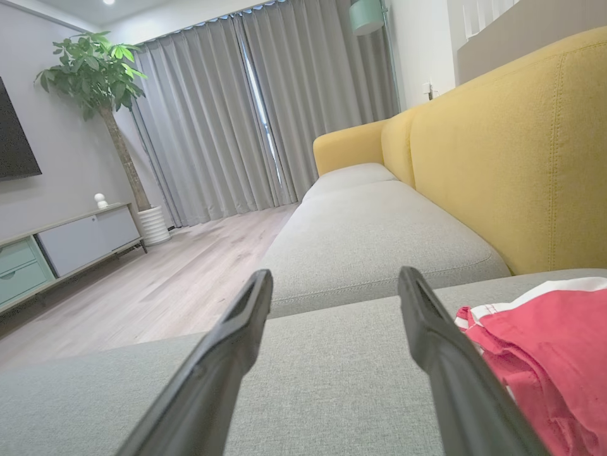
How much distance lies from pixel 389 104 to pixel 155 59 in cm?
254.1

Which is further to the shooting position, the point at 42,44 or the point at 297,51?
the point at 297,51

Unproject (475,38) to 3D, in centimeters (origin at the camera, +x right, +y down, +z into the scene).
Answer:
(71.5, -78.6, 127.8)

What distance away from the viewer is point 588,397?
0.14 meters

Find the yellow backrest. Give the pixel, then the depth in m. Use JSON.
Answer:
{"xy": [564, 152], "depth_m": 0.436}

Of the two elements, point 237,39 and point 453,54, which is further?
point 237,39

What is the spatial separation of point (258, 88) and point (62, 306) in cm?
268.1

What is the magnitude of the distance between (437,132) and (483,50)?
1.796ft

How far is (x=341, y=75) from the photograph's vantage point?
335.4 centimetres

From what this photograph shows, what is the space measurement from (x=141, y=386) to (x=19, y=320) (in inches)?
91.52

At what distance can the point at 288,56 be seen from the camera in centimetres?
338.7

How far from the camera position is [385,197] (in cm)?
111.6

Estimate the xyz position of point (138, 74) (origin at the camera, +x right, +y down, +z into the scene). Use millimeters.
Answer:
(-1565, -1460, 3208)

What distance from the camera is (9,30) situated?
8.123 ft

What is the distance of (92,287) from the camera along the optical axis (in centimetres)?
231.1

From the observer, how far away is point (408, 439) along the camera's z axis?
0.671 feet

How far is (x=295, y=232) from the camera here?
3.087 ft

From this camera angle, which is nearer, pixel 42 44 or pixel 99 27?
pixel 42 44
